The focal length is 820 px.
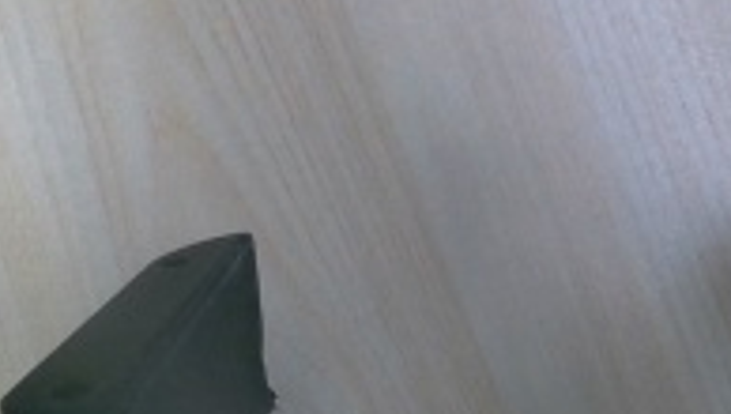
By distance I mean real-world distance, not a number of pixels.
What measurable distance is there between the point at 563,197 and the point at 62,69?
0.090 metres

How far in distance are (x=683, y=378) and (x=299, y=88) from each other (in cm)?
8.1

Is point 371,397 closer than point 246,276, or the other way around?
point 246,276

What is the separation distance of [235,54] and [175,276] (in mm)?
64

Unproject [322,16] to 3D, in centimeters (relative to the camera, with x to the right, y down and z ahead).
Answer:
(-0.7, -3.2, 14.3)

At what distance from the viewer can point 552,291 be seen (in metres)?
0.134

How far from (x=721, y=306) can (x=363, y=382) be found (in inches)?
2.43

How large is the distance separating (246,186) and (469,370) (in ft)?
0.162

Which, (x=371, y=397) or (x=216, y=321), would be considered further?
(x=371, y=397)

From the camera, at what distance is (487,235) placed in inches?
5.39

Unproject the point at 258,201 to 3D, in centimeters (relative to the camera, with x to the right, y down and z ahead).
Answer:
(-1.8, -0.1, 14.5)

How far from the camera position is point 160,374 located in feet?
0.244

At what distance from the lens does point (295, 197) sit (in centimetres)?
14.4

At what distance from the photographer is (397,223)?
0.140 metres

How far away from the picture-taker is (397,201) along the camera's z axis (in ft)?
0.460

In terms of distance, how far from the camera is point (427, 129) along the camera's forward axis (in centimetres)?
13.9

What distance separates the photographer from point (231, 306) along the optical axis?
93mm

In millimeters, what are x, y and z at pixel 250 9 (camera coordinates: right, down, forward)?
(-19, -34, 146)

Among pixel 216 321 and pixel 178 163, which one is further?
pixel 178 163

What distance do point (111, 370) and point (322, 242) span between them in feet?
0.236

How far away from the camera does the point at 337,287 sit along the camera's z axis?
14.2 cm
